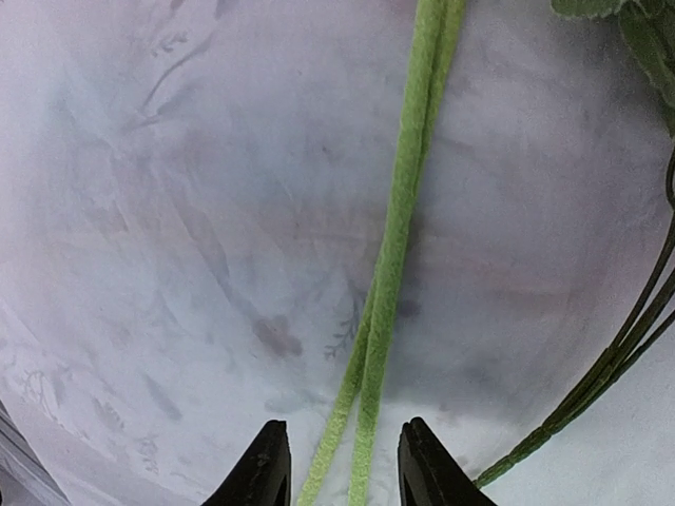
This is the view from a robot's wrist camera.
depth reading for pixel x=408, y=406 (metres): 0.12
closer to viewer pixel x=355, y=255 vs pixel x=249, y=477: pixel x=249, y=477
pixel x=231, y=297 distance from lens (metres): 0.12
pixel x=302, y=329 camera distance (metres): 0.12
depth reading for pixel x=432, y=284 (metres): 0.11
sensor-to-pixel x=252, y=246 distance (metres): 0.12
